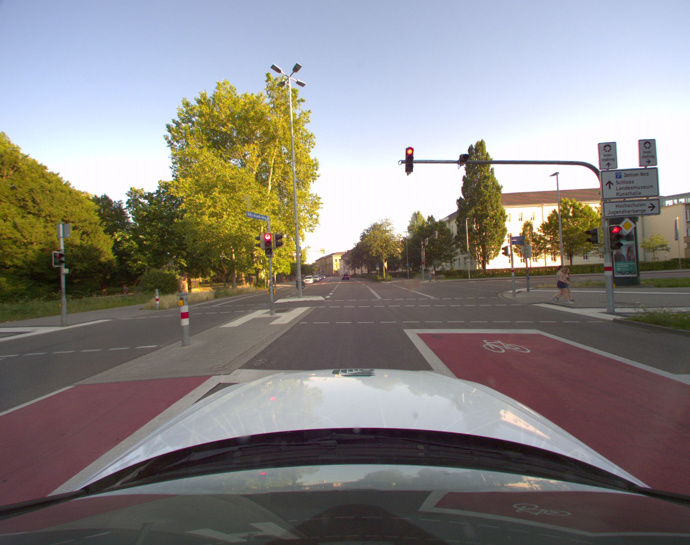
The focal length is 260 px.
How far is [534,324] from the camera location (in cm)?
739

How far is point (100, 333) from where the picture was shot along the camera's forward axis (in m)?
8.78

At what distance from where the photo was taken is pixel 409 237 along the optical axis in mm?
54643

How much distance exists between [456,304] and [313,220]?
3232 cm

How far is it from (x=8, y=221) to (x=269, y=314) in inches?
1372

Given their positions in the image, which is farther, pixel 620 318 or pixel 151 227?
pixel 151 227

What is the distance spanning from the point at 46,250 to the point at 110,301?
1511cm

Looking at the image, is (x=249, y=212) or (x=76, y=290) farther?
(x=76, y=290)

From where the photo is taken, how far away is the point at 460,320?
818 cm

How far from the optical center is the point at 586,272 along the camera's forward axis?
3568cm

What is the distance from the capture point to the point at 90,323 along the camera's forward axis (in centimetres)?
1165

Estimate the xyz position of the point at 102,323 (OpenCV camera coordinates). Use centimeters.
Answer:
(-1095, 229, 1142)

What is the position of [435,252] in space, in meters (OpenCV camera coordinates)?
(14.53, -3.11, 44.00)

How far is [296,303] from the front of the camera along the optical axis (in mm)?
14463

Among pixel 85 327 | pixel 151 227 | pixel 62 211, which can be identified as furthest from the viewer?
pixel 151 227

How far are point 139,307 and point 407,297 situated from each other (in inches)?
707

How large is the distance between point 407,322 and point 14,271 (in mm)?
36566

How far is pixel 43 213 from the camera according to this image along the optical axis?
1003 inches

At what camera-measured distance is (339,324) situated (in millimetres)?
7740

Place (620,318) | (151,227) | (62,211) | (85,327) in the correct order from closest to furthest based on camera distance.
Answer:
(620,318) < (85,327) < (62,211) < (151,227)

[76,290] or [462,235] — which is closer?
[76,290]

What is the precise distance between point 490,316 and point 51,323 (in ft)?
61.4

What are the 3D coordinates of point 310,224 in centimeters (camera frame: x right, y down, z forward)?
(-622, -724, 4100)
